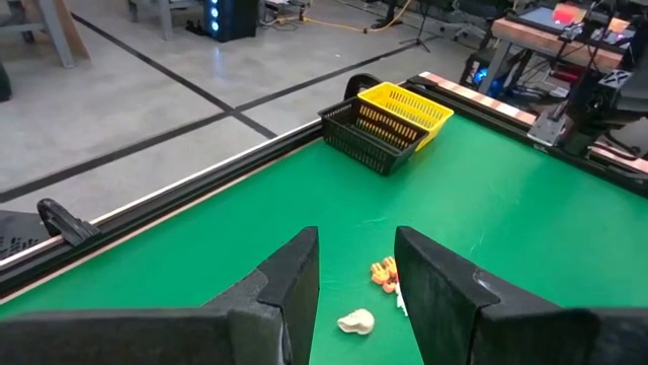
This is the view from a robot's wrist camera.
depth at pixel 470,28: 421.4cm
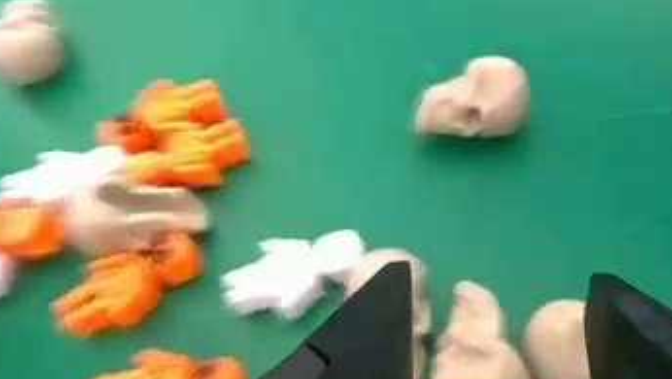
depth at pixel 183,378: 15.4cm
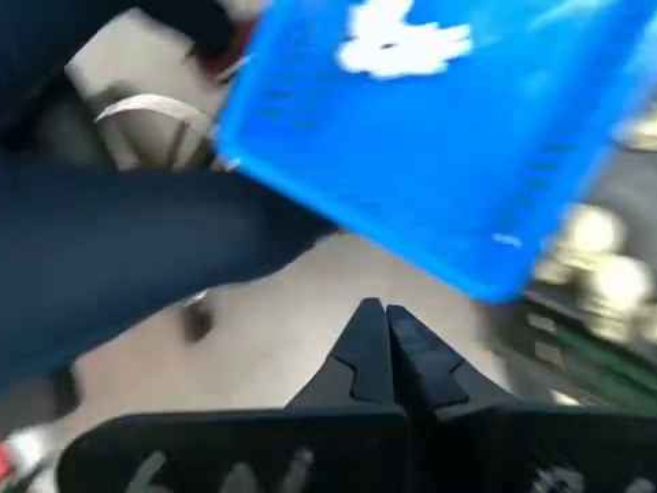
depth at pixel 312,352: 113.4cm
